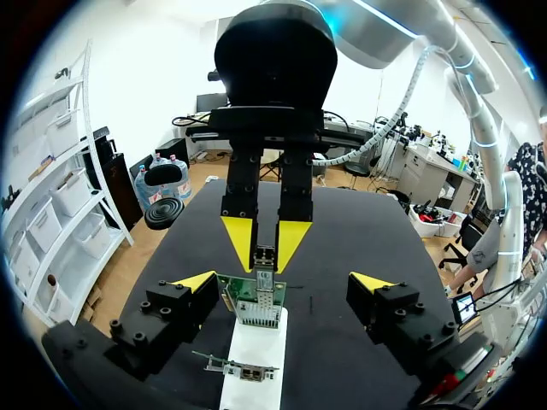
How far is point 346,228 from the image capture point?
1.435ft

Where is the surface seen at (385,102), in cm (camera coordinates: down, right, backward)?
(-172.0, 165.8, -216.5)

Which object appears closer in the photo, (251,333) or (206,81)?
(251,333)

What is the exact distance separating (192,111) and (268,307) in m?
3.289

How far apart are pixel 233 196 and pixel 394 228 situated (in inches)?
19.05

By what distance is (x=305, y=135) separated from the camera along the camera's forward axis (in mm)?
117

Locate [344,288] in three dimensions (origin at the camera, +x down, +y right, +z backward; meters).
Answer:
(0.150, 0.119, -0.301)

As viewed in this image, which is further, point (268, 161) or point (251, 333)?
point (268, 161)

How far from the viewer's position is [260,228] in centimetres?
42.3

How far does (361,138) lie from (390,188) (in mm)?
2678

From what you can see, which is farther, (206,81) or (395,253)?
(206,81)

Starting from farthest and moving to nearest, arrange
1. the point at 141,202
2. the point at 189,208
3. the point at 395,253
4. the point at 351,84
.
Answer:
the point at 351,84
the point at 141,202
the point at 189,208
the point at 395,253

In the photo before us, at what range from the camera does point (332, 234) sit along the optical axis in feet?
1.371

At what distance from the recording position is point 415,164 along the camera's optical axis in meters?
1.456

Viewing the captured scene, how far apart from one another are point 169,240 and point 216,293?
0.349m

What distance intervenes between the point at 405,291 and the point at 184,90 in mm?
3209

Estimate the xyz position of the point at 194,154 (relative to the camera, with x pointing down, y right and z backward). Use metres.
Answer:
(-0.981, -1.566, -2.849)

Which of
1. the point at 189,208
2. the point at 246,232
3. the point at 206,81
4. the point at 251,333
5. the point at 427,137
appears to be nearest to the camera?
the point at 246,232

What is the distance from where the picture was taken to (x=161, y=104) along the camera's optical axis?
173.3 centimetres

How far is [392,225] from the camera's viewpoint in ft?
1.476

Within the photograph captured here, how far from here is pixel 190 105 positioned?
2364 millimetres

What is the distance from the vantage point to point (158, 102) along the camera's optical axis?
1.674 metres

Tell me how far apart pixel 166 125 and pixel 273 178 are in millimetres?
1767
